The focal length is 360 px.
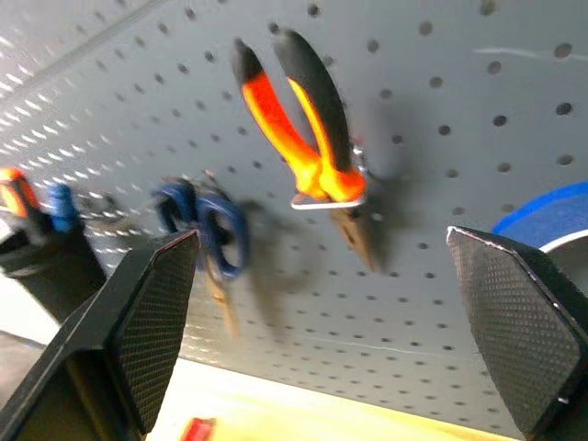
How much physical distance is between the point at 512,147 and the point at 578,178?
0.034 metres

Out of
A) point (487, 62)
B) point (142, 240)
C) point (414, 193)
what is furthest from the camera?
point (142, 240)

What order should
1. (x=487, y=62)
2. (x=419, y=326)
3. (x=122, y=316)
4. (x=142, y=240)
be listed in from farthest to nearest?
1. (x=142, y=240)
2. (x=419, y=326)
3. (x=487, y=62)
4. (x=122, y=316)

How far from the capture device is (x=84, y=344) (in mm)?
57

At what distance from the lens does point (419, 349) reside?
303 mm

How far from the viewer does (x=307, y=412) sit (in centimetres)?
40.5

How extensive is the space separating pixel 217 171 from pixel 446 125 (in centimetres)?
16.0

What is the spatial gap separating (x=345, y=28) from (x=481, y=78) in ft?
0.227

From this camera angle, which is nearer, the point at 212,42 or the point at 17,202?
the point at 212,42

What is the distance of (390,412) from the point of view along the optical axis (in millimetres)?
369

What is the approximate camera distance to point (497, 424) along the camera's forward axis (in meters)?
0.315

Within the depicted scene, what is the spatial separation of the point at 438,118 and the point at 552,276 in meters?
0.135

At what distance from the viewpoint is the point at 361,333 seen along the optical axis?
322 mm

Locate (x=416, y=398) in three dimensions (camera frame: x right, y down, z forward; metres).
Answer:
(0.121, 0.171, 0.343)

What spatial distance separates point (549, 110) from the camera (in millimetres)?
166

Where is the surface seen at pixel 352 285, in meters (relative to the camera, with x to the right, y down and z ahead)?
(0.050, 0.052, 0.287)

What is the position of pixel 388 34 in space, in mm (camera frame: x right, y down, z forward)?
(48, -89, 173)

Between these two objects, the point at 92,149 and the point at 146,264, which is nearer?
the point at 146,264

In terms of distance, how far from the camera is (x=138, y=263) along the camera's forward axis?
0.075m

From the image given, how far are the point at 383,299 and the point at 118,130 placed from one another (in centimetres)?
25.1

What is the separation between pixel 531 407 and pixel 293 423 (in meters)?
0.383

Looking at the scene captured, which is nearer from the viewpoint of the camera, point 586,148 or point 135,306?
point 135,306

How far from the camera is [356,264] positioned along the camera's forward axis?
269 mm
